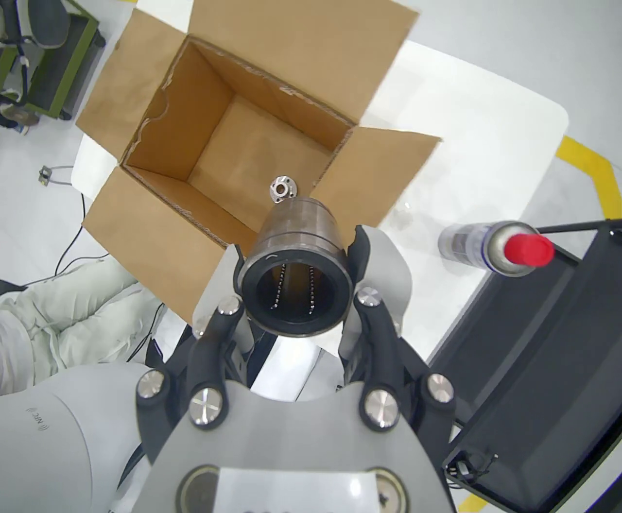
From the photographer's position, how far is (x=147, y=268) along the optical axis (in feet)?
1.13

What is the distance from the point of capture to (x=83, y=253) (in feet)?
4.41

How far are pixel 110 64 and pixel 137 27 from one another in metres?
0.08

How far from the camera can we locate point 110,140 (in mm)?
366

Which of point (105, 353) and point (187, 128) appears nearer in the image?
point (187, 128)

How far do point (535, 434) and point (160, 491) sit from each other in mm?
942

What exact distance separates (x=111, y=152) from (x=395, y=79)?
1.713ft

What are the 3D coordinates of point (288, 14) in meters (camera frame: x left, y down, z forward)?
(0.016, -0.281, 0.258)

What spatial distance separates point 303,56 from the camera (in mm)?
269

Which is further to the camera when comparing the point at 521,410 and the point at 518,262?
the point at 521,410

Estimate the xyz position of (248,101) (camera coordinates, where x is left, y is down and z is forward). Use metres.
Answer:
(0.112, -0.304, 0.468)

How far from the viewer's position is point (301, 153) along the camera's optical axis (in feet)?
1.48

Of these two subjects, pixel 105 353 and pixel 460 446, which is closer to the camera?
pixel 460 446

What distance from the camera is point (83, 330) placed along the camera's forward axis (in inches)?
28.23

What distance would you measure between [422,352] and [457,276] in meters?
0.16

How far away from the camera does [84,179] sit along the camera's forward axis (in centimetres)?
58.1

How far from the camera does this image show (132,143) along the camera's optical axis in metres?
0.37

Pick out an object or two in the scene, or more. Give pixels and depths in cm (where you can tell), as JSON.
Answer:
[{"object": "spray can", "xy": [487, 245], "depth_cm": 25.5}, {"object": "dark metal cylinder", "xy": [296, 273]}, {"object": "black rack", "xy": [535, 339], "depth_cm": 55.5}]
